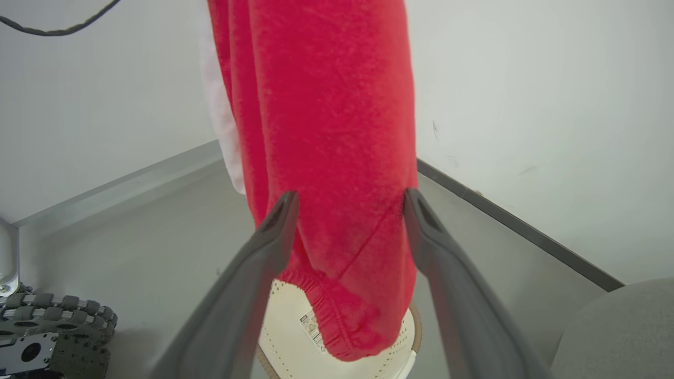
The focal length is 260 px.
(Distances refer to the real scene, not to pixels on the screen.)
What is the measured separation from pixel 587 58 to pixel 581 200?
0.281 m

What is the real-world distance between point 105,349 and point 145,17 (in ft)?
2.261

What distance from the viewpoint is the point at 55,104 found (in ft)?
1.776

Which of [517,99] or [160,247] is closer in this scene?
[517,99]

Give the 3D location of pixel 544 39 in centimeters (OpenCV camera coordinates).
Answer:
(40.3, -28.4, 48.4)

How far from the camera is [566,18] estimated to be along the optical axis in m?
0.446

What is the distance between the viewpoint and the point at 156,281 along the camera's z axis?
0.585 metres

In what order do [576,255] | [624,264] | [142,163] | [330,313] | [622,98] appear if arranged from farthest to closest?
1. [142,163]
2. [576,255]
3. [624,264]
4. [622,98]
5. [330,313]

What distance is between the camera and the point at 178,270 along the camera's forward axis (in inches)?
24.00

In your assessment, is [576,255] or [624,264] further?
[576,255]

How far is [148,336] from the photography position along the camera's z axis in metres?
0.493

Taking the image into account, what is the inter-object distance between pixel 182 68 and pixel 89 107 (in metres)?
0.237

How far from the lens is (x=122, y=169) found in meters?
0.712

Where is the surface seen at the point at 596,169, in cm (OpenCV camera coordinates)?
(51.3, -3.5, 49.3)

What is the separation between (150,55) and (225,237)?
49.4cm

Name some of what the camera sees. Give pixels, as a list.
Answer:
- basket (287, 310)

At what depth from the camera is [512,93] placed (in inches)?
22.25

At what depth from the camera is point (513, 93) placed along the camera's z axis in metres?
0.564
